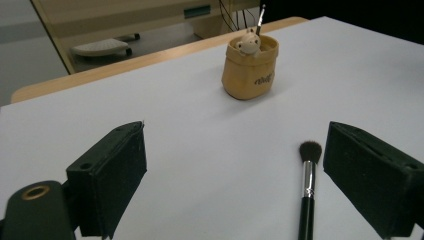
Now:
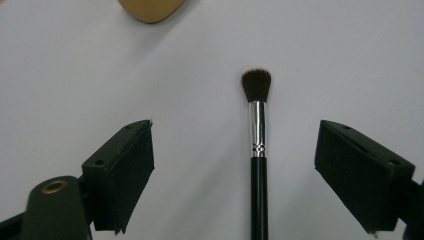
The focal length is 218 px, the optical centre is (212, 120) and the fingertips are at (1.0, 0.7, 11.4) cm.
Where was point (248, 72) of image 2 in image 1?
[306, 142]
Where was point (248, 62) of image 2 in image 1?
[304, 138]
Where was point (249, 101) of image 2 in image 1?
[304, 161]
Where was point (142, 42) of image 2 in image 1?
[229, 109]
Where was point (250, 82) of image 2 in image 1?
[307, 148]
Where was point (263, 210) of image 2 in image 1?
[307, 234]
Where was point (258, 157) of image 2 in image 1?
[309, 197]
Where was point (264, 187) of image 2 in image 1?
[311, 220]
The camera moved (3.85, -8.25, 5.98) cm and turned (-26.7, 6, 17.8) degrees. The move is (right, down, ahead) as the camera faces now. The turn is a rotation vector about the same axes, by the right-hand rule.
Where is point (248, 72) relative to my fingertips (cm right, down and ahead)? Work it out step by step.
Match in image 1: (306, 142)
Lens distortion: small
Without the rotation = (306, 142) rotated by (26.7, -6, -17.8) degrees = (273, 10)
Shift in y = 10 - 72 = -62 px
Pixels from centre = 10 - 120 = -110 px
Depth = (focal length * move down - pixels from centre * move ahead) / shift = (218 * (-8.25) - (-110) * 5.98) / (-62) = (-1798.5 - (-657.8)) / (-62) = -1140.7 / (-62) = 18.4 cm
Right of the camera = (x - centre x) * depth / focal length = (248 - 212) * 18.4 / 218 = 3.0 cm
Down from the camera = (y - centre y) * depth / focal length = (72 - 120) * 18.4 / 218 = -4.1 cm
Offset = (right, down, depth) - fingertips = (3.0, -4.1, 18.4) - (1.0, 0.7, 11.4) = (2.0, -4.8, 7.0) cm
Between the fingers? no
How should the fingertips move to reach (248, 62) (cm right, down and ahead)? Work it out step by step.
Match in image 1: (304, 138)
Lens distortion: small
Without the rotation = (304, 138) rotated by (26.7, -6, -17.8) degrees = (271, 6)
Shift in y = 6 - 62 = -56 px
Pixels from centre = 6 - 120 = -114 px
Depth = (focal length * move down - pixels from centre * move ahead) / shift = (218 * (-8.25) - (-114) * 5.98) / (-56) = (-1798.5 - (-681.72)) / (-56) = -1116.78 / (-56) = 19.9 cm
Right of the camera = (x - centre x) * depth / focal length = (248 - 212) * 19.9 / 218 = 3.3 cm
Down from the camera = (y - centre y) * depth / focal length = (62 - 120) * 19.9 / 218 = -5.3 cm
Offset = (right, down, depth) - fingertips = (3.3, -5.3, 19.9) - (1.0, 0.7, 11.4) = (2.3, -6.0, 8.5) cm
Between the fingers? no
